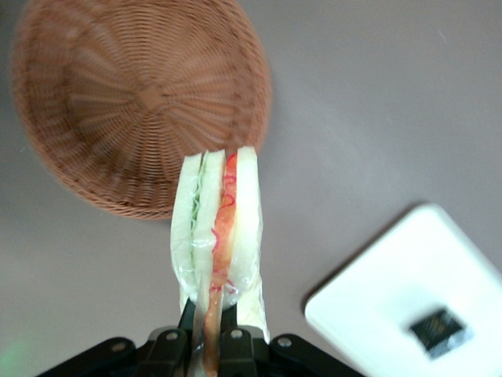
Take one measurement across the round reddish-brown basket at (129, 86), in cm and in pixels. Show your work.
Real size ≈ 29.4 cm
Edges: (17, 109), (269, 109)
Apparent size = 269 − 17 = 252 px
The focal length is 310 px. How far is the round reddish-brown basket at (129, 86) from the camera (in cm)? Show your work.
Distance from the camera = focal length × real size / apparent size = 310 × 29.4 / 252 = 36.2 cm
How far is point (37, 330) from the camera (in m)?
0.49
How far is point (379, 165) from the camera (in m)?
0.43
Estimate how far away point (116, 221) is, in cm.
44.8
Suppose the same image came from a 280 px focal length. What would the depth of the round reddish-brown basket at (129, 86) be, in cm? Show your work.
Distance from the camera = focal length × real size / apparent size = 280 × 29.4 / 252 = 32.7 cm
